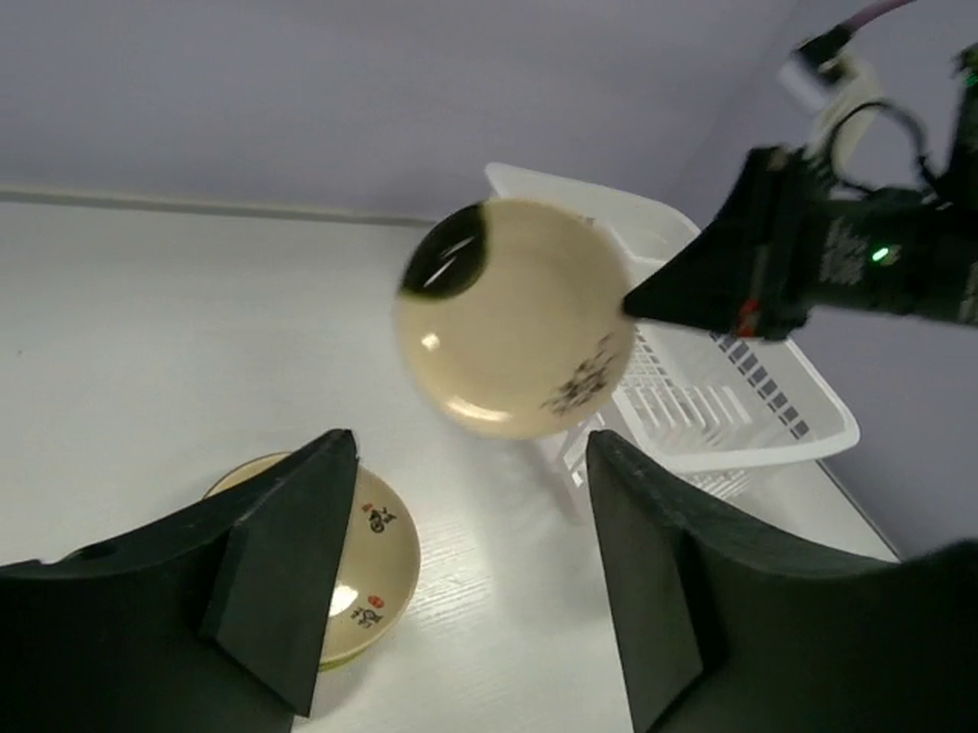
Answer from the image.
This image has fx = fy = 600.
The physical width of the cream plate at (514,329) comes out to 5.7in.
Depth comparison of the cream plate at (514,329) and the dish rack: the farther is the dish rack.
The Euclidean distance from the cream plate at (514,329) to the dish rack at (728,411) measures 16.5in.
